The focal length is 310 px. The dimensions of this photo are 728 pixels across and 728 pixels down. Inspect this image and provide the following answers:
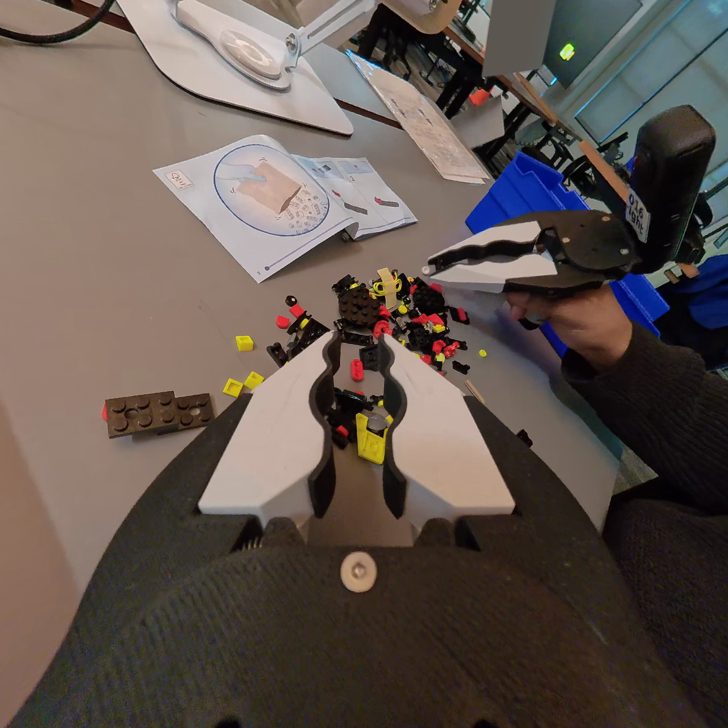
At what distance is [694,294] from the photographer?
6.272 ft

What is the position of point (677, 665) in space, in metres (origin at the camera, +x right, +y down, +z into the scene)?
(0.192, 0.185, 0.188)

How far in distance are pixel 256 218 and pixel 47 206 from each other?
109 mm

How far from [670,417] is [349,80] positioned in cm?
61.9

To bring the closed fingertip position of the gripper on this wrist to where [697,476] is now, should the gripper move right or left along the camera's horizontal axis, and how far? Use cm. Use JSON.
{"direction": "right", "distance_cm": 32.0}

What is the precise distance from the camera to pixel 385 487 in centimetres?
8.1

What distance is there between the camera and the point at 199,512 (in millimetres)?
63

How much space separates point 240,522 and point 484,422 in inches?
2.54

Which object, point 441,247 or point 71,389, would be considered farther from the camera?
point 441,247

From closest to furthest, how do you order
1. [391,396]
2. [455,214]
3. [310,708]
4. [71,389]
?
[310,708]
[391,396]
[71,389]
[455,214]

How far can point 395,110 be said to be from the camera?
0.524 m

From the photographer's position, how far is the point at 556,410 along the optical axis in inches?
13.62

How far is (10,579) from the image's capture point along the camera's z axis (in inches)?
3.91

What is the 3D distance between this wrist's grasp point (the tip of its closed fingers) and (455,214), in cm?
39.9

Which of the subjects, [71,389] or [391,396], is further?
[71,389]

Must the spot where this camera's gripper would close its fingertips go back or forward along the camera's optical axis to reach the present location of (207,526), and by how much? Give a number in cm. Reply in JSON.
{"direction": "back", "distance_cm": 9.2}

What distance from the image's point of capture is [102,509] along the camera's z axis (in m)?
0.118

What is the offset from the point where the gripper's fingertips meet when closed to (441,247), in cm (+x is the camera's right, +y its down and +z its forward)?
(9.7, -13.1, 23.0)

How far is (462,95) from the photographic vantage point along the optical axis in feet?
8.708

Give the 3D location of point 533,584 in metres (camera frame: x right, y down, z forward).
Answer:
(0.027, 0.035, 0.049)

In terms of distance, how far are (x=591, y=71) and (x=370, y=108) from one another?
7020mm

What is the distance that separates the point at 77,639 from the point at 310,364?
0.079 m

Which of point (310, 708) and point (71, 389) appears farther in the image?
point (71, 389)

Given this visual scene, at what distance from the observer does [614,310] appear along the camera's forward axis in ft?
0.916

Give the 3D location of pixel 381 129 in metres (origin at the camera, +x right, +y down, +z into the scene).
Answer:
(0.026, -0.351, 0.458)

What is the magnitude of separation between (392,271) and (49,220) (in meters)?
0.237

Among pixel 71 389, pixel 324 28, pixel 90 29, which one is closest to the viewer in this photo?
pixel 71 389
